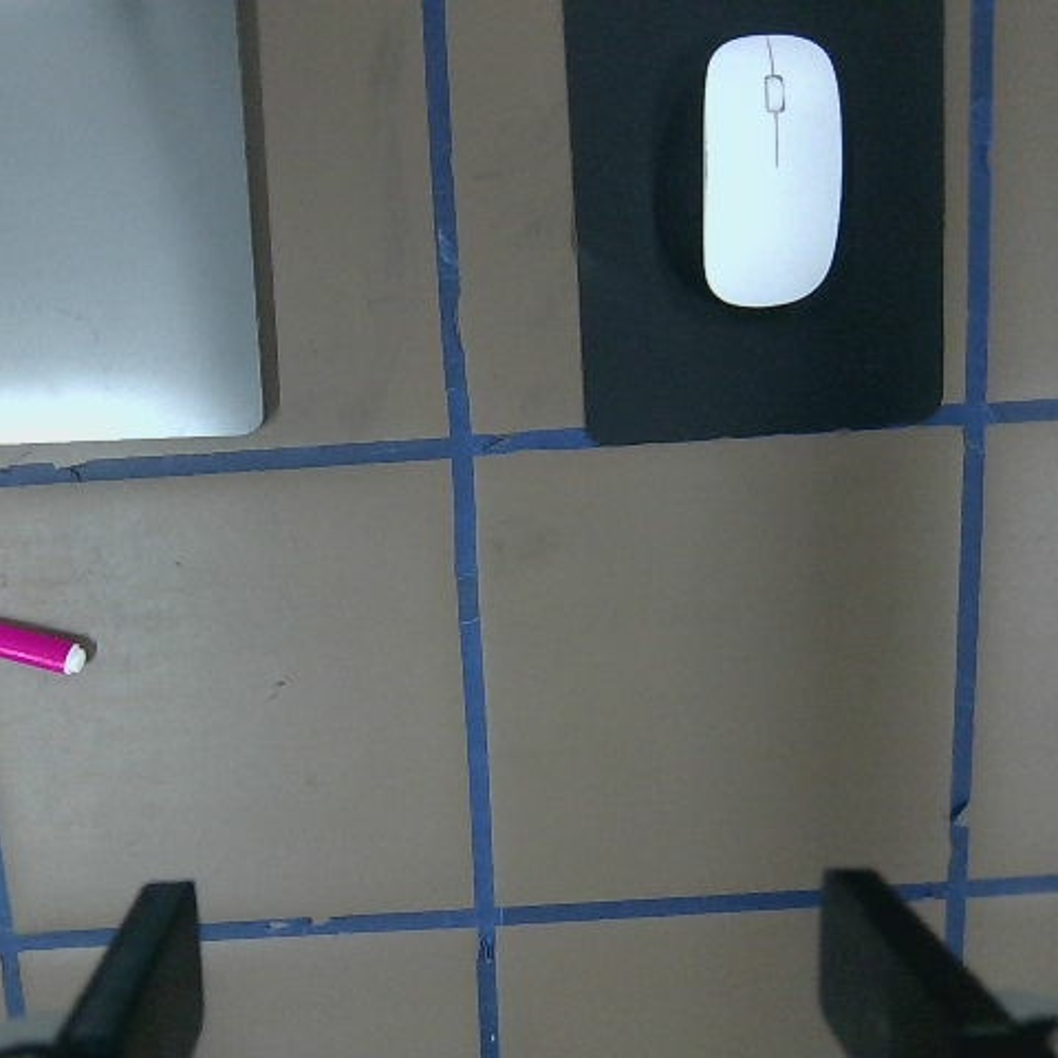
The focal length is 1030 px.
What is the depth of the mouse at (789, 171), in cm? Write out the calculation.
Actual size: about 5.9 cm
Edges: (705, 170), (843, 173)
Size in pixels = sqrt((843 - 705)^2 + (173 - 170)^2) = 138 px
Distance from the camera = focal length * actual size / size in pixels = 1030 * 5.9 / 138 = 44.0 cm
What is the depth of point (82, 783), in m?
0.510
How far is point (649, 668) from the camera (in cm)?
49.8
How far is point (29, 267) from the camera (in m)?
0.458
